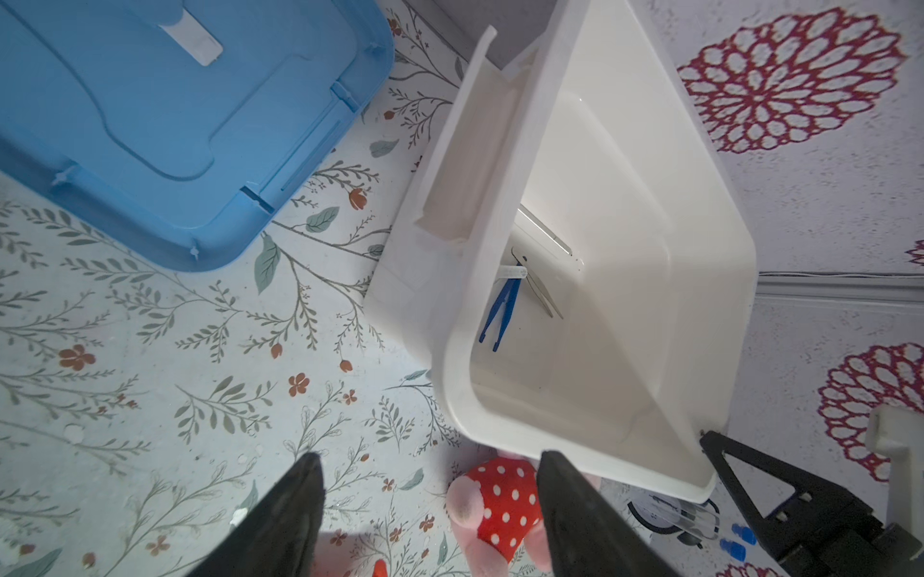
- In the camera image, which side of the white bin at (575, 137) is the gripper on: left or right?
- Left
- On which side of the gripper does the blue lid at (168, 141) appear in the picture, right or left?
- Left
